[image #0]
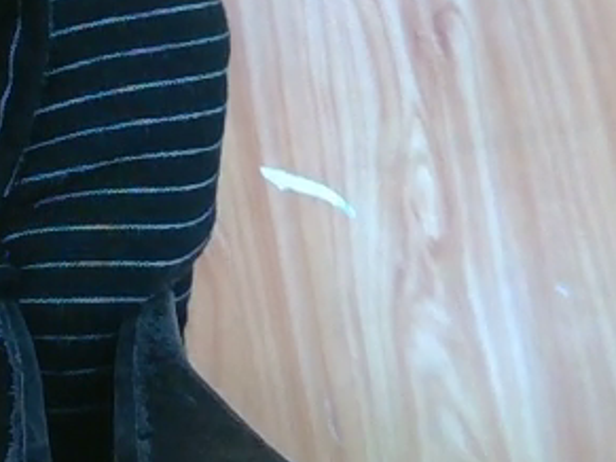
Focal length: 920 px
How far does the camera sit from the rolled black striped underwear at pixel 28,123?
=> 11.7 centimetres.
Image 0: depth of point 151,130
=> 12.4 centimetres.
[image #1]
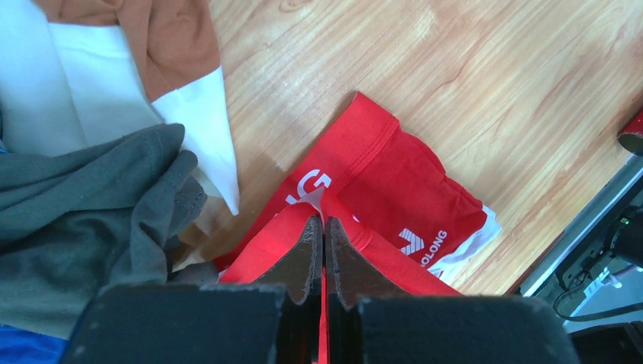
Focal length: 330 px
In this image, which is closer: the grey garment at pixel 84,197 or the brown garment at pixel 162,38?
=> The grey garment.
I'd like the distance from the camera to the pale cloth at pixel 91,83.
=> 14.6 centimetres.
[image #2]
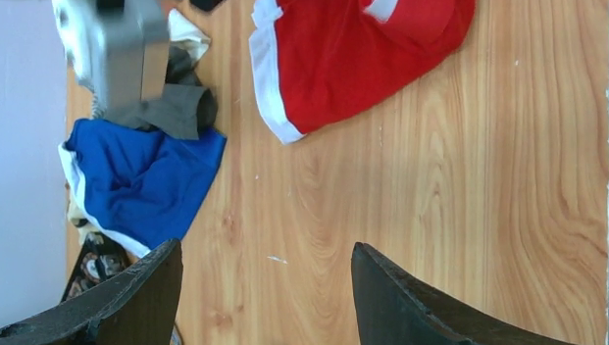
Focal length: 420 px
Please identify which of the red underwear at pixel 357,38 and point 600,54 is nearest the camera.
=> Point 600,54.
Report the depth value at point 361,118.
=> 29.1 centimetres.
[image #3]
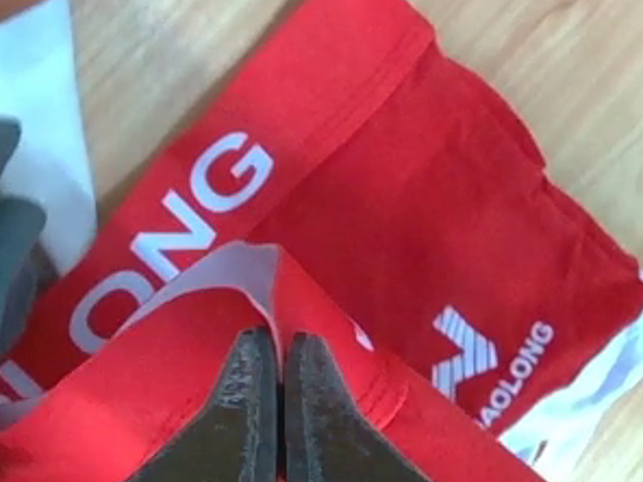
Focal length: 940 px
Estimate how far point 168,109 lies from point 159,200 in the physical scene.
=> 2.4 centimetres.
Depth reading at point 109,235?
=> 23.9 centimetres.
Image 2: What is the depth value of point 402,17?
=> 20.8 centimetres.
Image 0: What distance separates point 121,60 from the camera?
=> 12.3 centimetres.
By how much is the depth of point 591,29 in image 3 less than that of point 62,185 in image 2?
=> 36.8 centimetres.
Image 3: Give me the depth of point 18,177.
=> 21.2 centimetres.
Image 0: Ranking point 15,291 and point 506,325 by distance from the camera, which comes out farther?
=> Point 506,325.
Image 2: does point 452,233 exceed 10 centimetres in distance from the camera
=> Yep.
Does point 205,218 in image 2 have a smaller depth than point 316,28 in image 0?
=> Nope.
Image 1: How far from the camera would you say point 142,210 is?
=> 12.9 centimetres.
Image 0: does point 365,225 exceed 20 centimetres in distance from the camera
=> Yep.
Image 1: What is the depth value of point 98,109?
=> 15.0 centimetres.
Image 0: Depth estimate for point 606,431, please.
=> 32.6 centimetres.
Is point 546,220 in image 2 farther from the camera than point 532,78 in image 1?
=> Nope.
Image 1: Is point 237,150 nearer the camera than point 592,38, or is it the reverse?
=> Point 237,150.
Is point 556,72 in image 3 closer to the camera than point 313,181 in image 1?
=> Nope.
